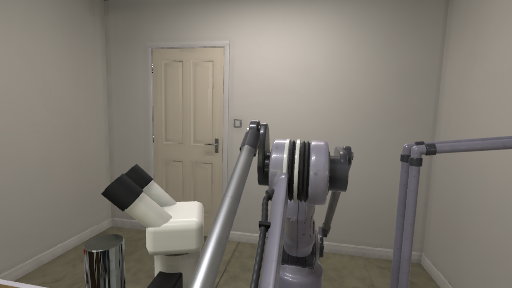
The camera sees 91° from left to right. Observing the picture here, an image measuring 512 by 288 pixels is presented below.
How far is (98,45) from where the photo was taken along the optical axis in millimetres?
2637

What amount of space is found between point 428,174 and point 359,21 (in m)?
1.507

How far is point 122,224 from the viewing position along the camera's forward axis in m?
2.899

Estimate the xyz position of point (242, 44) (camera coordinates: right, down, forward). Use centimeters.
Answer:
(-13.2, -97.2, 245.6)

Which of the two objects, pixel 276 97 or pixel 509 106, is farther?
pixel 276 97

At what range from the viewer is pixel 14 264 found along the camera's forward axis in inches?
76.77

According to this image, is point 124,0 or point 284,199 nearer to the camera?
point 284,199

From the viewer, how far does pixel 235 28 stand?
8.049 feet

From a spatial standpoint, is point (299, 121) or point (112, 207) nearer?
point (299, 121)

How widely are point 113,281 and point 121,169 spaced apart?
2974 millimetres

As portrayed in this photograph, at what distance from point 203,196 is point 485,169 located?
2.337 metres

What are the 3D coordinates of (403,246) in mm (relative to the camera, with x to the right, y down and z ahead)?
(296, 206, 505)

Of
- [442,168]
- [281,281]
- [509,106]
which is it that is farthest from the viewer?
[442,168]

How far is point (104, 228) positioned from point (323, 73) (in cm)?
287.0

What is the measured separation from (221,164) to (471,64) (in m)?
2.206

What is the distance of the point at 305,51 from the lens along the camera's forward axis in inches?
92.70

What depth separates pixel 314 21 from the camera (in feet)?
7.592

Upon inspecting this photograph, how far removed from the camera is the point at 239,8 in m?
2.427

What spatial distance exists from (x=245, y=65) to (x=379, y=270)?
224.5 centimetres

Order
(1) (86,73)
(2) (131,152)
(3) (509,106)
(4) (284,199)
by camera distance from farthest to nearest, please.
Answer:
(2) (131,152) → (1) (86,73) → (3) (509,106) → (4) (284,199)

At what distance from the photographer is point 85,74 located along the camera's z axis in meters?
2.498

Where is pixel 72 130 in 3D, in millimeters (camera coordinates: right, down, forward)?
(-1743, -128, 2386)

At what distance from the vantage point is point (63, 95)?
2.281 meters
